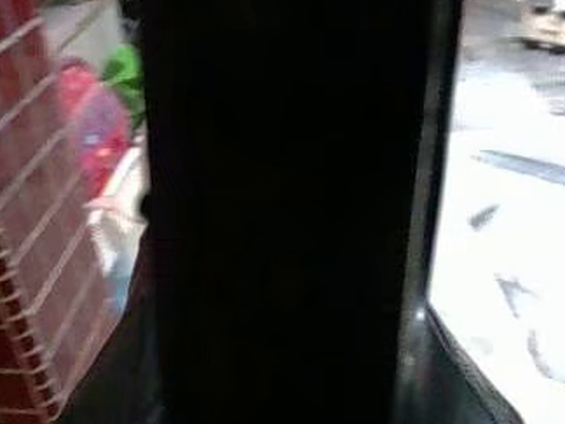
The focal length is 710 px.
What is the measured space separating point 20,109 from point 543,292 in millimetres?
951

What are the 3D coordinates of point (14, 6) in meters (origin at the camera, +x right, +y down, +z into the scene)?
(-0.215, -0.165, 0.557)

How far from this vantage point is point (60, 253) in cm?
63.0

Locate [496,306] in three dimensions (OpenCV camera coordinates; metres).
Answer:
(0.348, 0.155, 1.212)

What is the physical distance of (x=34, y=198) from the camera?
1.904ft

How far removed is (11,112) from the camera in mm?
546

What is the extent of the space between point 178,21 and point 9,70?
0.535m

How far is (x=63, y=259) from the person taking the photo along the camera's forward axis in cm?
63.8

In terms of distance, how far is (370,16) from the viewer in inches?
2.29

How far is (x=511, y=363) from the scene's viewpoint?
43.36 inches

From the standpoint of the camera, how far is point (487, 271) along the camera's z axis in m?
1.287

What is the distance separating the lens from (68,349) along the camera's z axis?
0.641 m

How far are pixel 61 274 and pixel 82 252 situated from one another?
52 mm

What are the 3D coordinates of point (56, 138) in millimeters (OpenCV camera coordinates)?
(-206, -67, 632)

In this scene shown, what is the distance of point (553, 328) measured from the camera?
1156mm
